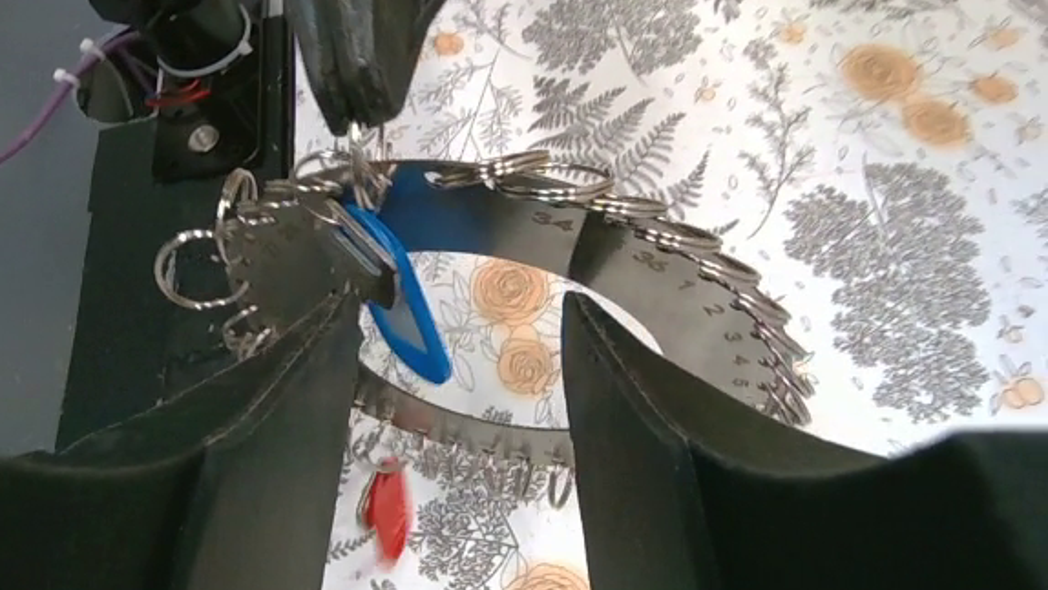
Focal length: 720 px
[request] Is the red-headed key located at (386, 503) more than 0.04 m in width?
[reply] no
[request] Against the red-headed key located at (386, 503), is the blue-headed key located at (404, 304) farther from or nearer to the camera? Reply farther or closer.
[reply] closer
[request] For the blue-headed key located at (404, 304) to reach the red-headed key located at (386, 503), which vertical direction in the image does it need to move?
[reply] down
